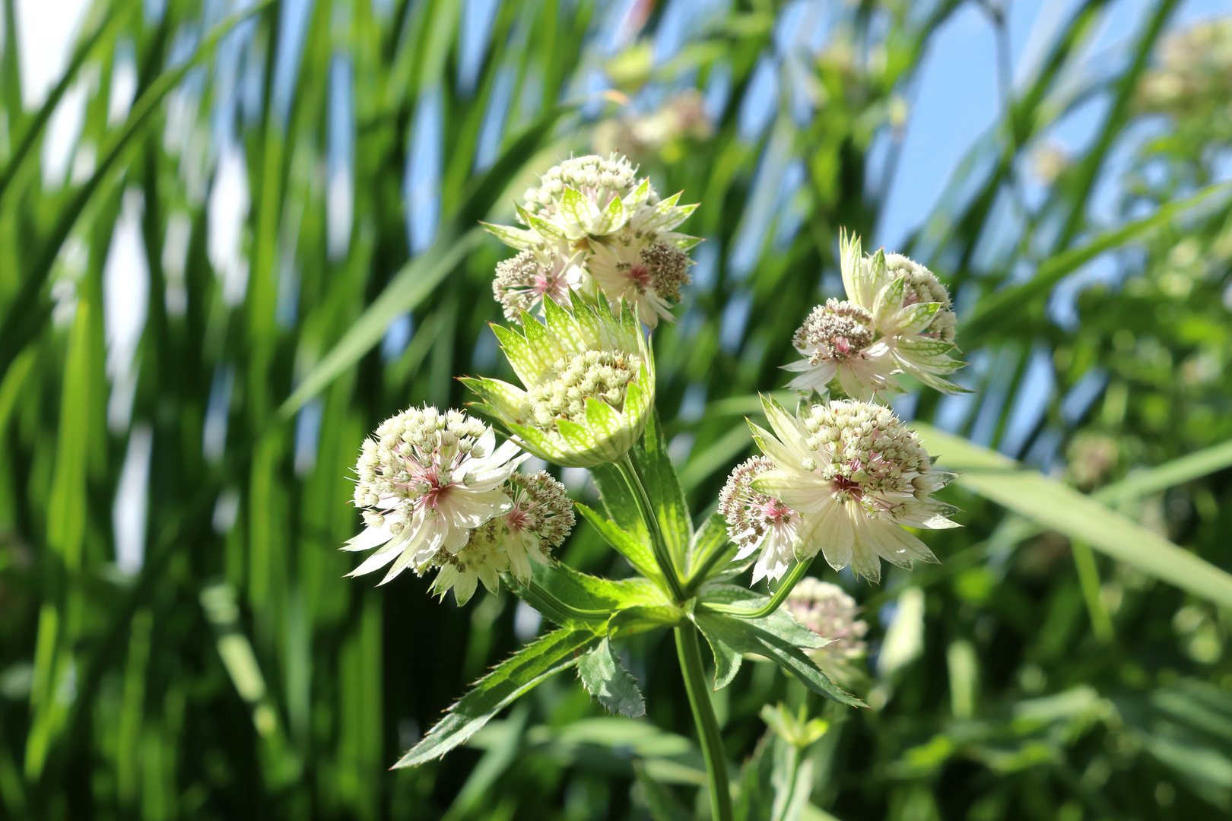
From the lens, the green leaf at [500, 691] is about 0.18 m away.
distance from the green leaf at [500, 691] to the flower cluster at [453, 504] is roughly 0.03 m
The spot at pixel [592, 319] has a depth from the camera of 0.19 m.
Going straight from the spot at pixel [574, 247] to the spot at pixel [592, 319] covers 0.02 m.
